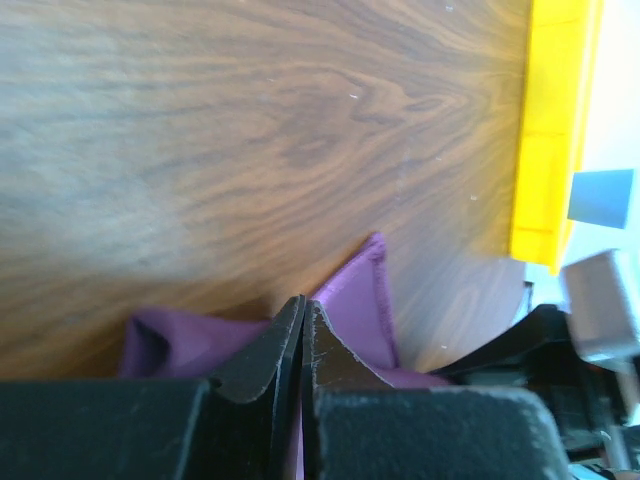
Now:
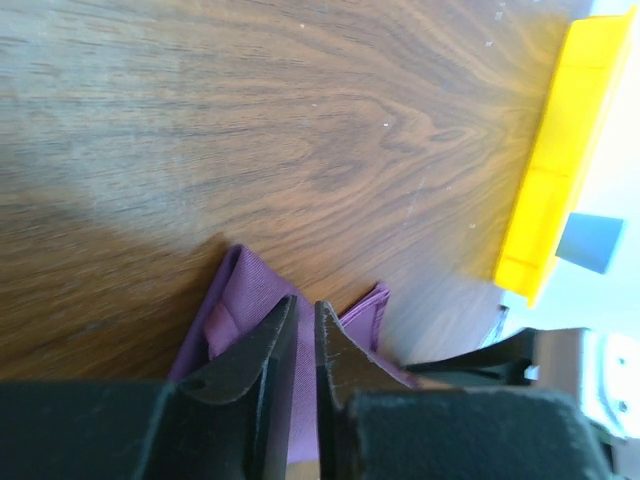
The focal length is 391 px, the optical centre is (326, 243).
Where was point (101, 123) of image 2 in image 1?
[42, 108]
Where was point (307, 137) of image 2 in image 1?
[269, 113]
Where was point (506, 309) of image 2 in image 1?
[531, 285]
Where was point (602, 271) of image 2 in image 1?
[621, 226]
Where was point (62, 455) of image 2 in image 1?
on the gripper
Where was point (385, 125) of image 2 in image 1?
[353, 97]
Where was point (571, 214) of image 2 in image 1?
[575, 174]
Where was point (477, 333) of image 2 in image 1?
[505, 312]
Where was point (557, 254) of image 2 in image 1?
[569, 217]
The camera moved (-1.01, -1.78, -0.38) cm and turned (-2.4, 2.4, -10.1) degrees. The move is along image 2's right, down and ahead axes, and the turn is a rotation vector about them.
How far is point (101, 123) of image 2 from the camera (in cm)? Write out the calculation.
Match in image 1: (42, 108)
Lens distortion: small
Corrected for the turn = (42, 108) rotated by (2.4, -2.4, 10.1) degrees = (42, 33)
Disparity in y = 33 - 123 = -90 px
Pixels from centre = 33 - 243 = -210 px
Depth = (focal length · move down - pixels from centre · move ahead) / disparity = (391 · (-1.78) - (-210) · (-0.38)) / (-90) = (-695.98 - 79.8) / (-90) = -775.78 / (-90) = 8.6 cm
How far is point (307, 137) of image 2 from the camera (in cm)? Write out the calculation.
Match in image 1: (269, 113)
Lens distortion: small
Corrected for the turn = (269, 113) rotated by (2.4, -2.4, 10.1) degrees = (277, 84)
Disparity in y = 84 - 137 = -53 px
Pixels from centre = 84 - 243 = -159 px
Depth = (focal length · move down - pixels from centre · move ahead) / disparity = (391 · (-1.78) - (-159) · (-0.38)) / (-53) = (-695.98 - 60.42) / (-53) = -756.4 / (-53) = 14.3 cm
